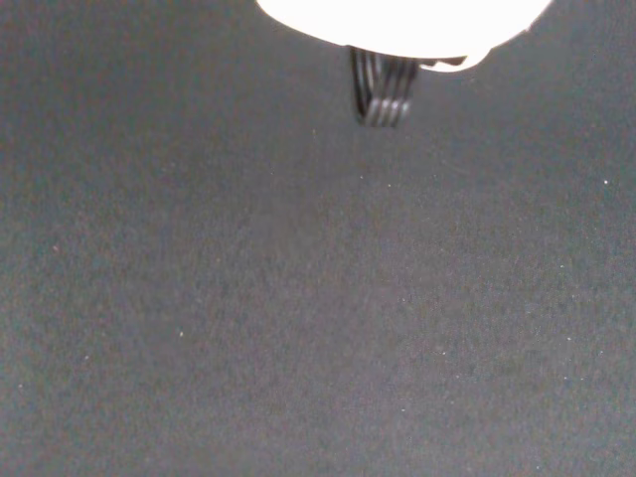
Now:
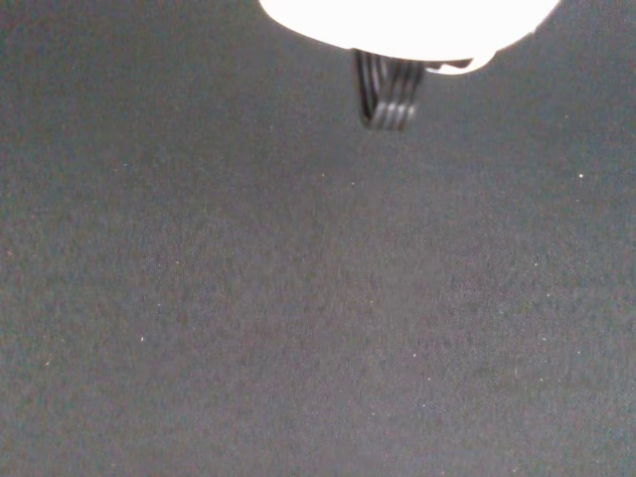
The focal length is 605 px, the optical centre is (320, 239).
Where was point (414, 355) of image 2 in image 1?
[444, 353]
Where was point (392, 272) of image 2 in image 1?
[424, 272]
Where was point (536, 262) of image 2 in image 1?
[562, 264]
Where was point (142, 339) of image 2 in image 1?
[181, 334]
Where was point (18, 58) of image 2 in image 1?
[73, 59]
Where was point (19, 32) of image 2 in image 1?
[75, 34]
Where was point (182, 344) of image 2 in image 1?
[220, 339]
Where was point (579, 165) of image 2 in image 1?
[605, 172]
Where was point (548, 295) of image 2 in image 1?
[573, 296]
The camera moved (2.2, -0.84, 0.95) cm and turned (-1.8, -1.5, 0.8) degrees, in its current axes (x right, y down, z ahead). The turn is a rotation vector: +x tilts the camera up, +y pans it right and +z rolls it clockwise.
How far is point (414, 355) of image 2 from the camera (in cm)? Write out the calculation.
Match in image 1: (444, 353)
Lens distortion: small
Corrected for the turn = (444, 353) rotated by (1.8, 1.5, -0.8) degrees = (461, 332)
Parallax in x = 461 - 414 = 47 px
Pixels from centre = 461 - 320 = 141 px
Depth = (focal length × move right - pixels from centre × move ahead) / parallax = (605 × 2.2 - 141 × 0.95) / 47 = (1331 - 133.95) / 47 = 1197.05 / 47 = 25.5 cm
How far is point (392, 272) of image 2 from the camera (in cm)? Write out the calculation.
Match in image 1: (424, 272)
Lens distortion: small
Corrected for the turn = (424, 272) rotated by (1.8, 1.5, -0.8) degrees = (441, 252)
Parallax in x = 441 - 392 = 49 px
Pixels from centre = 441 - 320 = 121 px
Depth = (focal length × move right - pixels from centre × move ahead) / parallax = (605 × 2.2 - 121 × 0.95) / 49 = (1331 - 114.95) / 49 = 1216.05 / 49 = 24.8 cm
